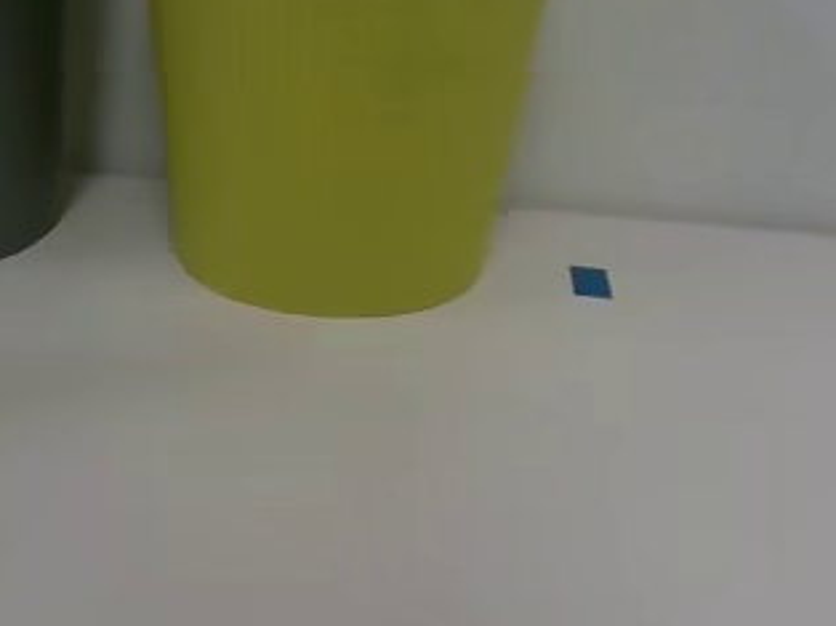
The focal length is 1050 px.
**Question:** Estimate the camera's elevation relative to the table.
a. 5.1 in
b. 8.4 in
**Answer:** b.

